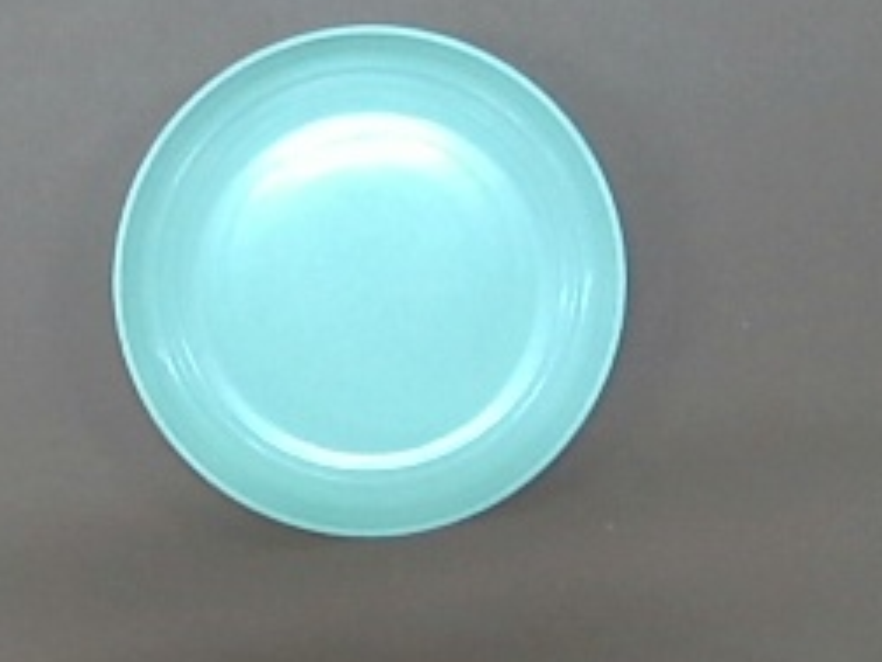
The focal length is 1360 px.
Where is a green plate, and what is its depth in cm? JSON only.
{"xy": [369, 236], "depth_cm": 53.8}
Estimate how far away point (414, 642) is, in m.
0.563
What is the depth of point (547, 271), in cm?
53.5
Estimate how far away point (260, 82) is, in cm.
52.3
